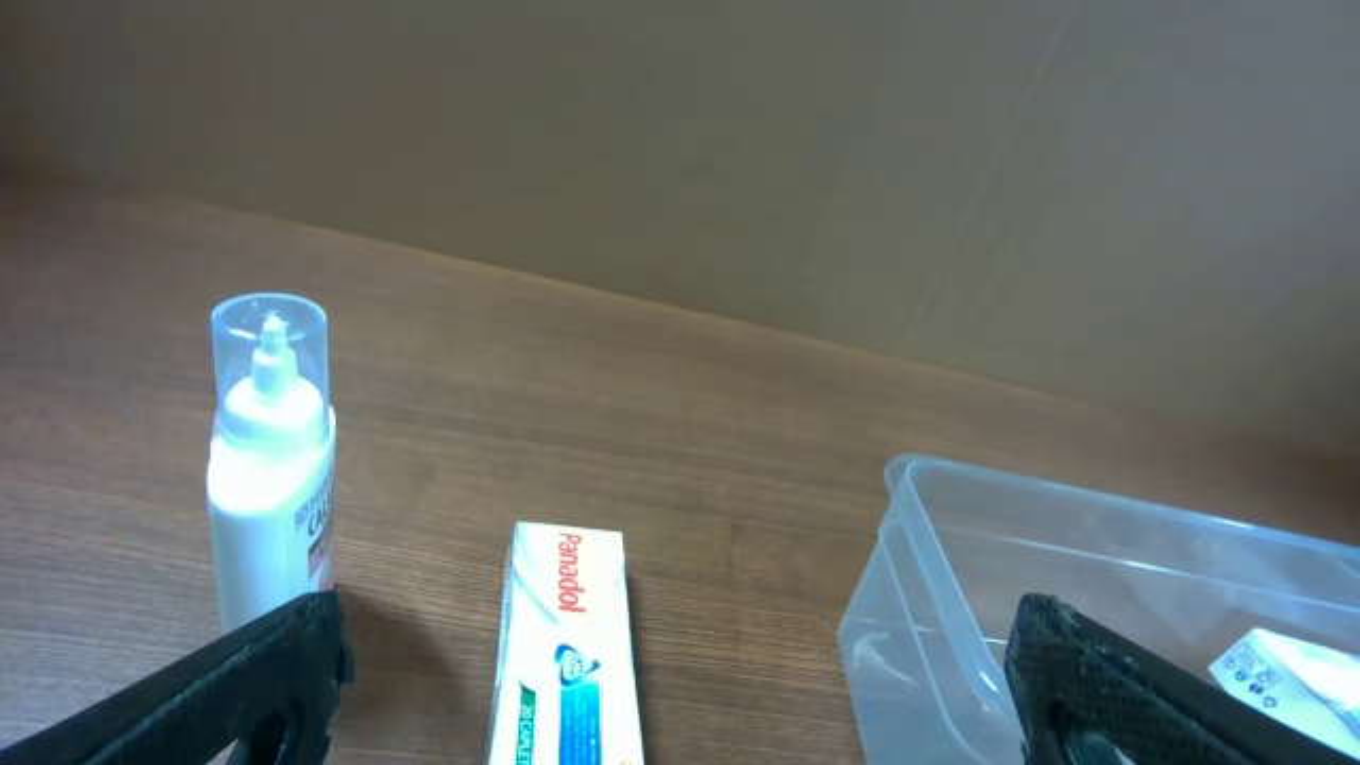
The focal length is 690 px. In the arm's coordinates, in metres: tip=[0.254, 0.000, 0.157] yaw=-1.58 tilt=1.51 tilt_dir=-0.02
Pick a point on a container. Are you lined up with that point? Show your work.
Container: at (1182, 576)
Going straight down, the gripper lands: below the image
Error right in the image ≈ 0.274 m
Error up in the image ≈ 0.176 m
Image right, in the arm's axes = (cos(yaw), sin(yaw)) = (cos(-1.58), sin(-1.58)) = (-0.009, -1.000)
Image up, in the arm's axes = (-sin(yaw), cos(yaw)) = (1.000, -0.009)
Move = error right × image right + error up × image up = 0.274 × (-0.009, -1.000) + 0.176 × (1.000, -0.009) = (0.174, -0.276) m
New position = tip + move = (0.254, 0.000) + (0.174, -0.276) = (0.428, -0.276) m
Length of the move = √(0.174² + (-0.276)²) = 0.326 m
Lined up (within 0.02 m)? 0.326 ≥ 0.02, so no
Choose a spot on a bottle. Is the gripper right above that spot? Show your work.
Bottle: at (270, 453)
Going straight down, the gripper lands: below the image
Error right in the image ≈ -0.106 m
Error up in the image ≈ 0.095 m
Image right, in the arm's axes = (cos(yaw), sin(yaw)) = (cos(-1.58), sin(-1.58)) = (-0.009, -1.000)
Image up, in the arm's axes = (-sin(yaw), cos(yaw)) = (1.000, -0.009)
Move = error right × image right + error up × image up = -0.106 × (-0.009, -1.000) + 0.095 × (1.000, -0.009) = (0.096, 0.105) m
New position = tip + move = (0.254, 0.000) + (0.096, 0.105) = (0.350, 0.105) m
Length of the move = √(0.096² + 0.105²) = 0.142 m
Lined up (within 0.02 m)? 0.142 ≥ 0.02, so no
